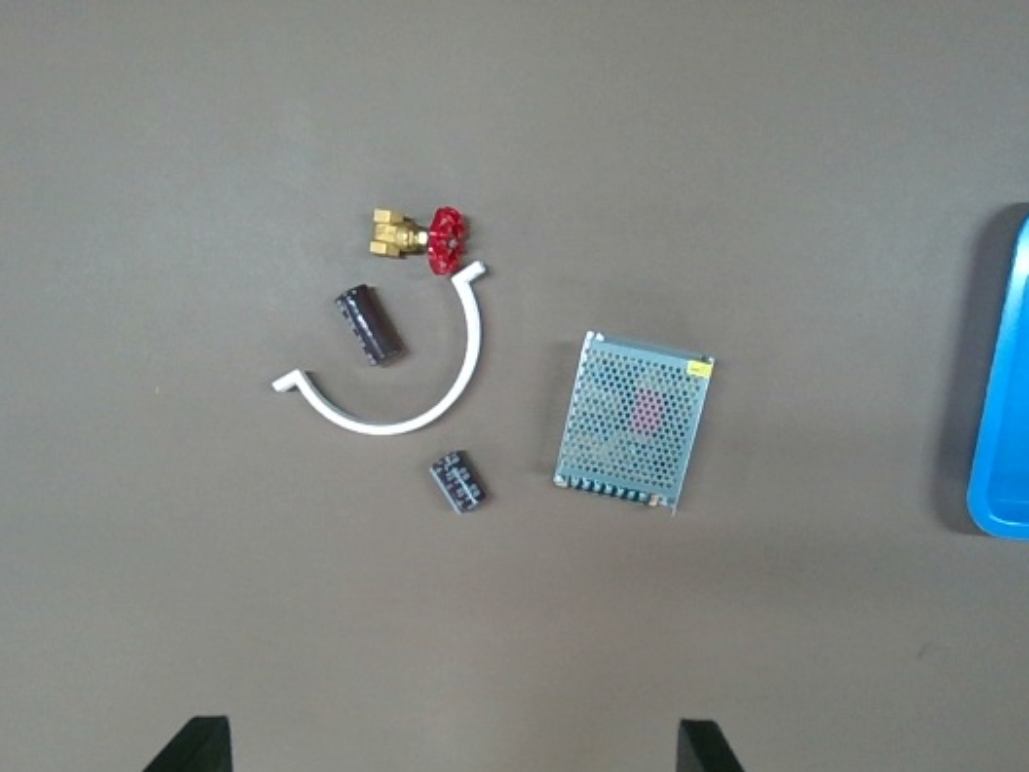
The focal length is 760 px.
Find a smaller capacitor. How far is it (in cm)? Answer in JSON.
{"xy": [359, 303], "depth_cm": 60.5}
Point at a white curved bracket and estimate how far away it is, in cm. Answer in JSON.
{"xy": [293, 381], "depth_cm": 62.0}
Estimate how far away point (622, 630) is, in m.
0.667
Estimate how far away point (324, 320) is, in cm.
63.2
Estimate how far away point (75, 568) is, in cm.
68.9
